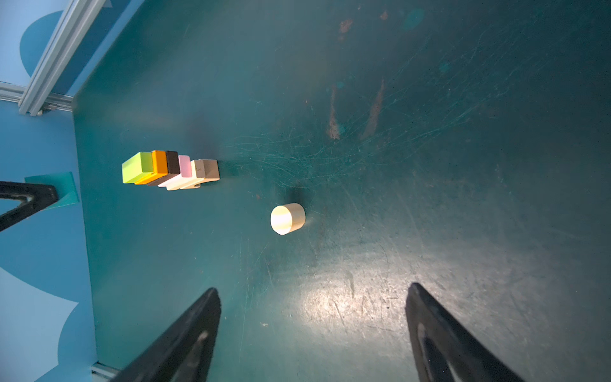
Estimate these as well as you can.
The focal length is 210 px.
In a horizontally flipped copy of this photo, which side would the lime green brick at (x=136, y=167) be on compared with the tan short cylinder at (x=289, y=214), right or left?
right
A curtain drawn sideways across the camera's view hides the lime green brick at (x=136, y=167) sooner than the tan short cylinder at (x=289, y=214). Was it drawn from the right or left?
left
